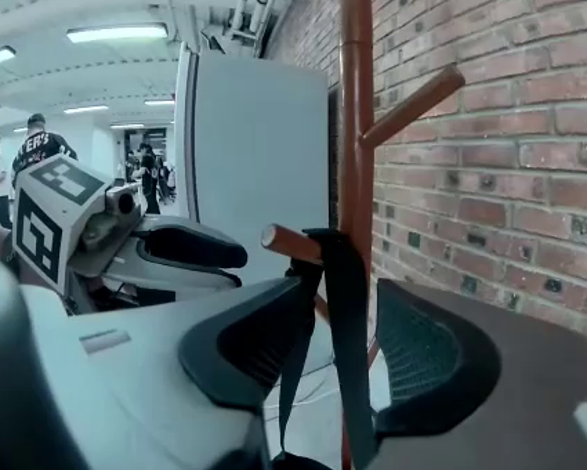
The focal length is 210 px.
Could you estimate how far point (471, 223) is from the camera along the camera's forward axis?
1.102 ft

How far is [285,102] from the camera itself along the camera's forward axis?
64.8cm

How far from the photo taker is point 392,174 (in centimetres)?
53.5

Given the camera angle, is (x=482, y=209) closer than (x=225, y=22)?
Yes

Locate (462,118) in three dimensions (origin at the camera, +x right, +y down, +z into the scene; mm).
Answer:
(339, -228, 289)

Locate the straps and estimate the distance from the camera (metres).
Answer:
[348,335], 0.156 metres

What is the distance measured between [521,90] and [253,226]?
0.820m

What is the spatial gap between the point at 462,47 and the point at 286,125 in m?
0.586

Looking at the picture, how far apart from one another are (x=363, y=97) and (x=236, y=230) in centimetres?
66.7

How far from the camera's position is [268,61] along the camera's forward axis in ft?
1.898

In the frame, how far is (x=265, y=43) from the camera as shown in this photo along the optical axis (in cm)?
195.7

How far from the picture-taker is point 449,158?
1.141 feet

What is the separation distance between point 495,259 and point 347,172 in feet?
1.274

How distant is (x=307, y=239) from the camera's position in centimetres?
13.5

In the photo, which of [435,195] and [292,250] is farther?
[435,195]

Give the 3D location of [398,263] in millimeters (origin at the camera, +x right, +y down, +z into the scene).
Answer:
(315, 98, 594)

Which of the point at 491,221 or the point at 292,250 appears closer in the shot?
the point at 292,250

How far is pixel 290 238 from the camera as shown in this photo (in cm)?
13.6
